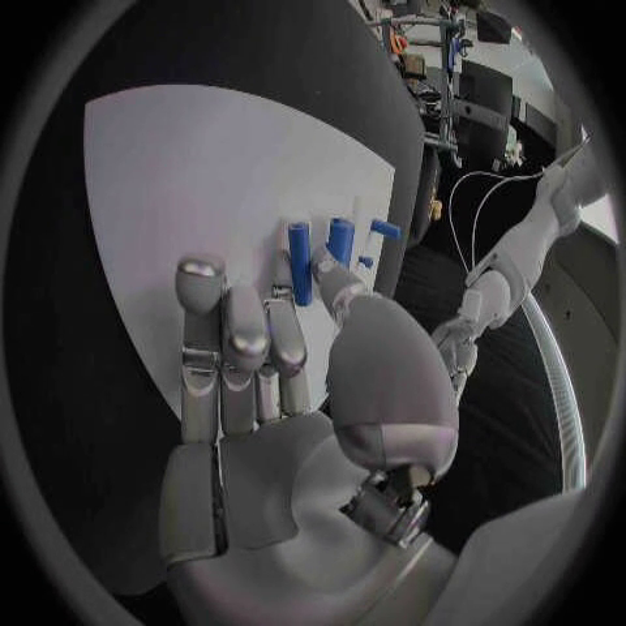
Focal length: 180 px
Please report the distance between the lens and point (191,235).
[A] 41 cm [B] 14 cm [C] 24 cm [D] 8 cm
D
Any idea how far point (191,235) is from point (322,142)?
[A] 18 cm [B] 26 cm [C] 13 cm
C
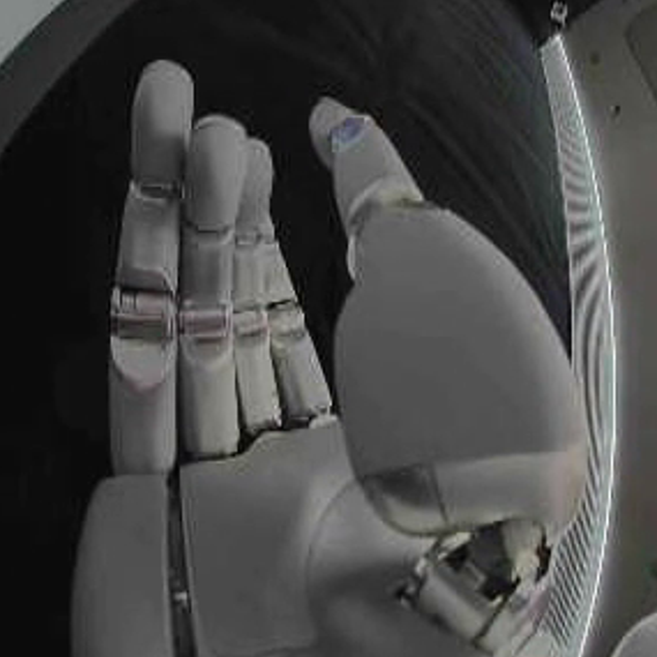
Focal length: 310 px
Please report the distance between the lens and point (434,121).
[A] 90 cm [B] 141 cm
A
Any idea how far point (434,121) is from point (489,127)?
[A] 69 cm [B] 42 cm
B
